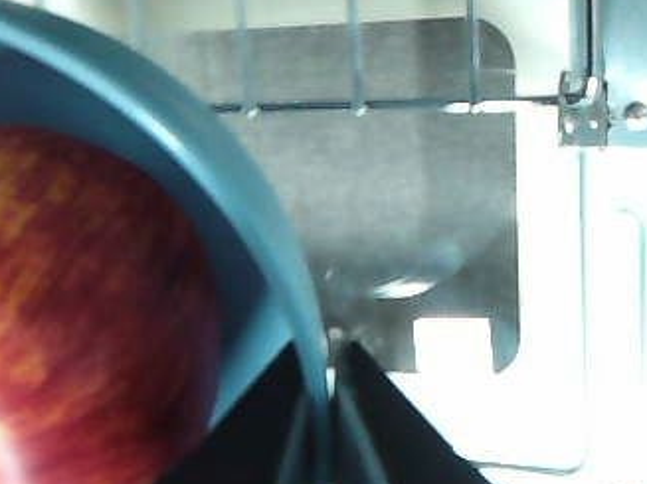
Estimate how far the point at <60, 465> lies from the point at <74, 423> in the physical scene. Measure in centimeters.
0.5 cm.
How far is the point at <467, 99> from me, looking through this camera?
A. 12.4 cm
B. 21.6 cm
B.
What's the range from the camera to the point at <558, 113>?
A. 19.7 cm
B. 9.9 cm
A.
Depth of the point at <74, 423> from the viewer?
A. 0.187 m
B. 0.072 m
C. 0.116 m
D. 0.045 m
C.
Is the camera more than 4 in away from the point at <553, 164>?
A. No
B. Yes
B.
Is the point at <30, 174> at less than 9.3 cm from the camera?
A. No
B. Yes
A.
